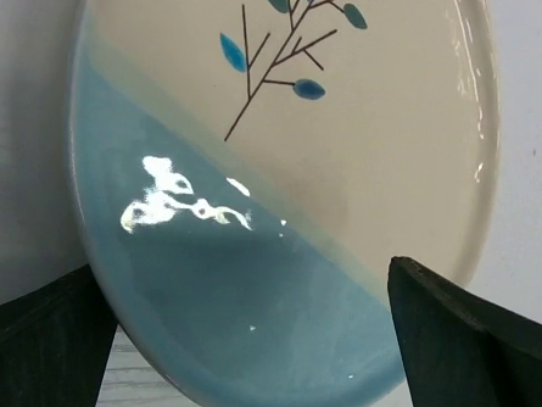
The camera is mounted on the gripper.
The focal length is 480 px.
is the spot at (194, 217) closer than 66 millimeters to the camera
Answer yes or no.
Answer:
no
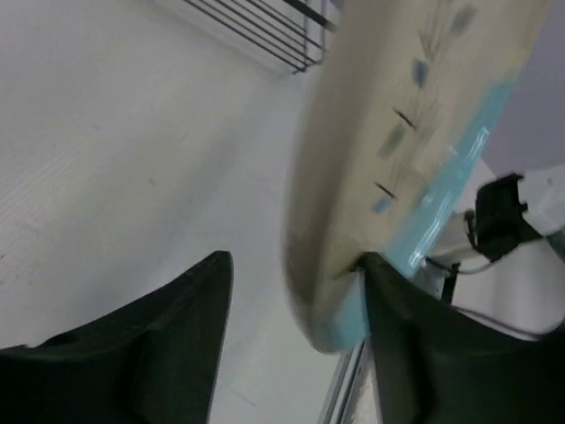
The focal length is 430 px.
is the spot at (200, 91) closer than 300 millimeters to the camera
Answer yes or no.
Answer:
no
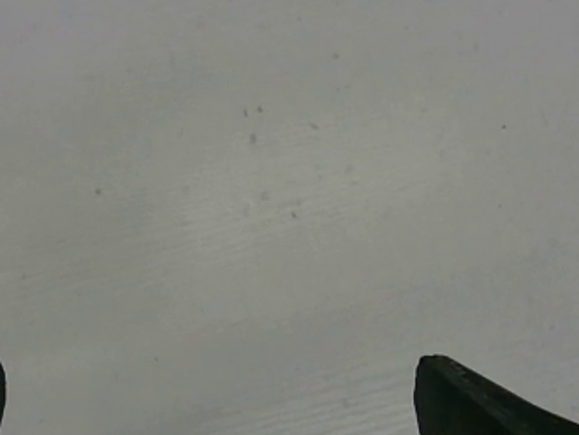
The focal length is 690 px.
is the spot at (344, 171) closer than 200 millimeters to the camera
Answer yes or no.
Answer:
no
